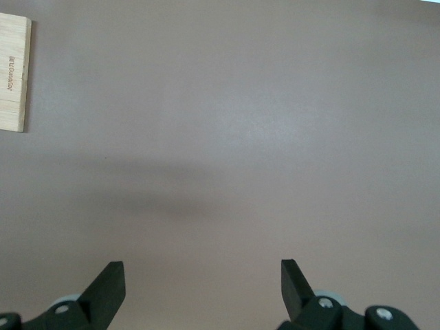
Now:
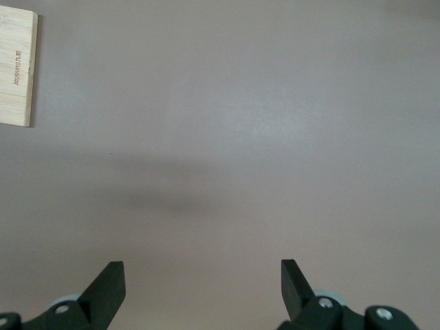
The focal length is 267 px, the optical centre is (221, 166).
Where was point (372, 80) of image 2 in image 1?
[364, 82]
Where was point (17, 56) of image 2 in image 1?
[10, 61]
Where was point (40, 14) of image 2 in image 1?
[33, 20]
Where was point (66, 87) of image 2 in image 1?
[60, 92]
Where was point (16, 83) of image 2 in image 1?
[9, 88]
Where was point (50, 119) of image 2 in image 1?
[44, 124]
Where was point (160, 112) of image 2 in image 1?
[154, 116]
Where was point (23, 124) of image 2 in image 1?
[16, 129]
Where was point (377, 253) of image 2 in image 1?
[372, 254]
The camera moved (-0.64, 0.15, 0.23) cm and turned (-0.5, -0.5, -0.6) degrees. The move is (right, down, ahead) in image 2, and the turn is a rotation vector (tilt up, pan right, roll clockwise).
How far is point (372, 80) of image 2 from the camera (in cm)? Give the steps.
In image 1: (364, 82)
Lens distortion: small
With the camera's turn undone = (364, 82) rotated by (0.5, 0.5, 0.6) degrees = (368, 81)
Shift in x = 368 - 372 = -4 px, too small to triangulate
Depth ~ 57.3 cm
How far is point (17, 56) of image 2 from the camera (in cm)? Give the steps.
In image 1: (10, 61)
Lens distortion: small
With the camera's turn undone = (10, 61) rotated by (0.5, 0.5, 0.6) degrees = (14, 57)
Shift in x = 14 - 17 = -3 px, too small to triangulate
Depth ~ 55.0 cm
